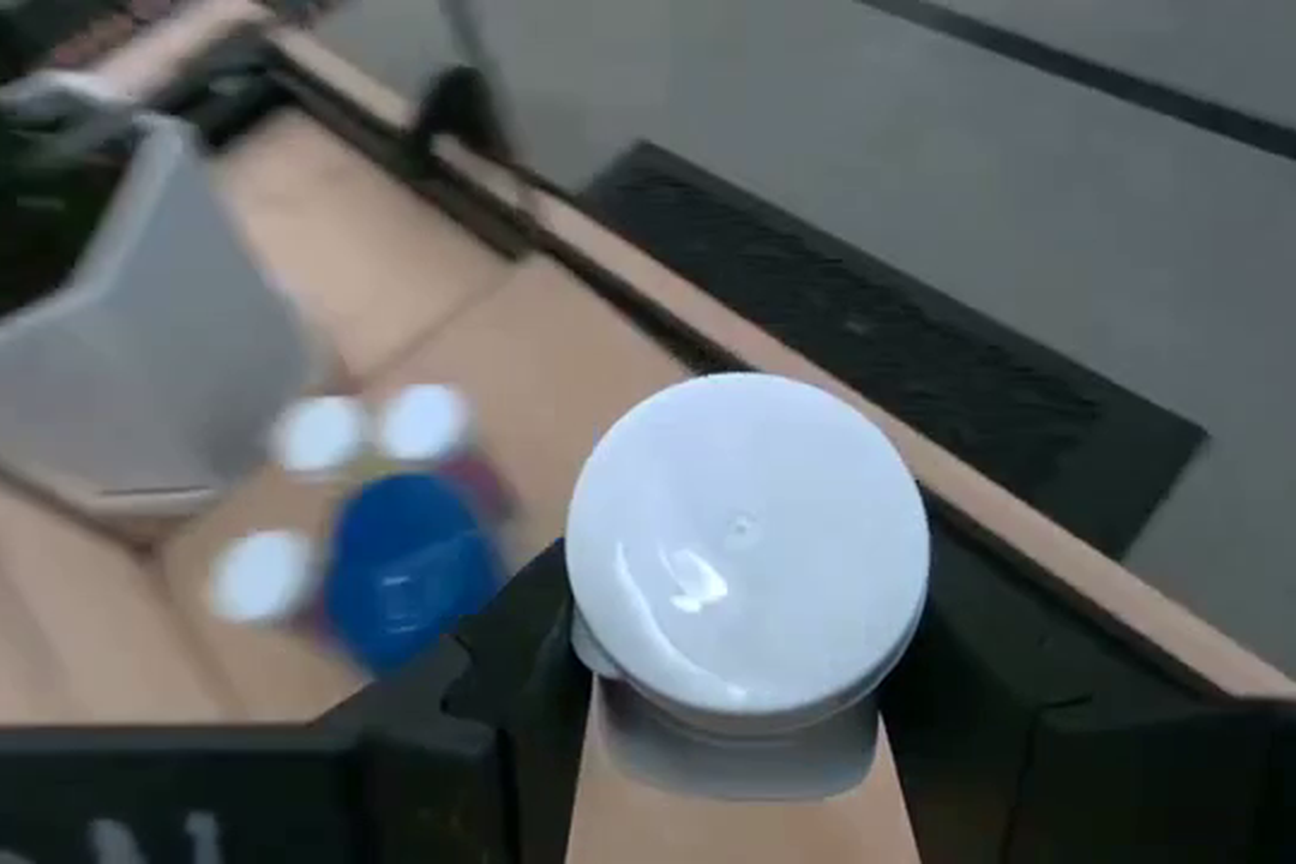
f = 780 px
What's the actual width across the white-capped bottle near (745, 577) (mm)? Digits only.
37
